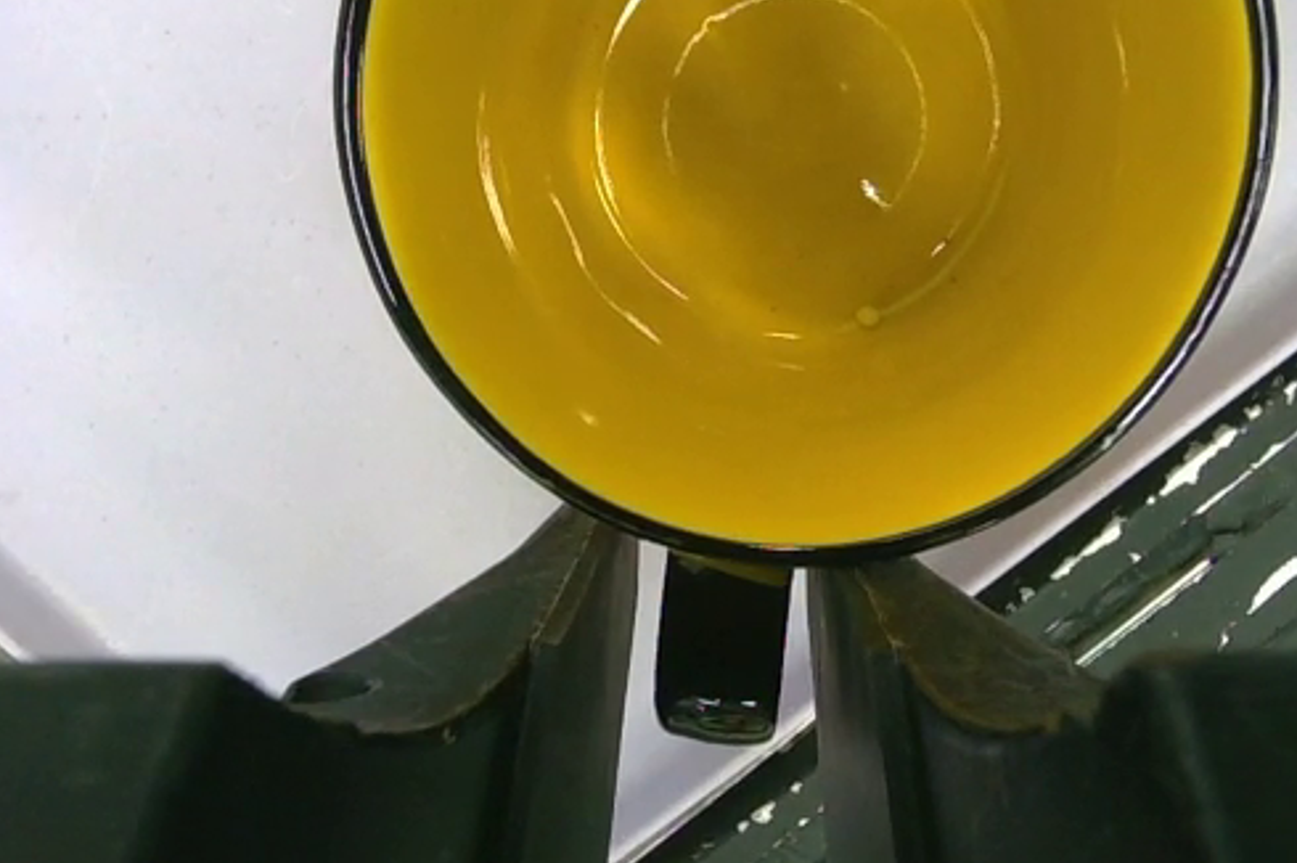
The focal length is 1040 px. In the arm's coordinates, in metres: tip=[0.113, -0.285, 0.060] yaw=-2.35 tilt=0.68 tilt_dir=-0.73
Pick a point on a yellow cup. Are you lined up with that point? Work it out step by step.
Yellow cup: at (803, 88)
Where the gripper would land if lowered straight down: (715, 495)
Offset right in the picture: about 0.011 m
Offset up in the picture: about 0.057 m
Picture right, in the arm's axes = (cos(yaw), sin(yaw)) = (cos(-2.35), sin(-2.35)) = (-0.703, -0.711)
Picture up, in the arm's axes = (-sin(yaw), cos(yaw)) = (0.711, -0.703)
Move = offset right * picture right + offset up * picture up = 0.011 * (-0.703, -0.711) + 0.057 * (0.711, -0.703) = (0.033, -0.048) m
New position = tip + move = (0.113, -0.285) + (0.033, -0.048) = (0.146, -0.333) m
Distance to move = sqrt(0.033^2 + (-0.048)^2) = 0.058 m
Lined up (within 0.02 m)? 0.058 >= 0.02, so no
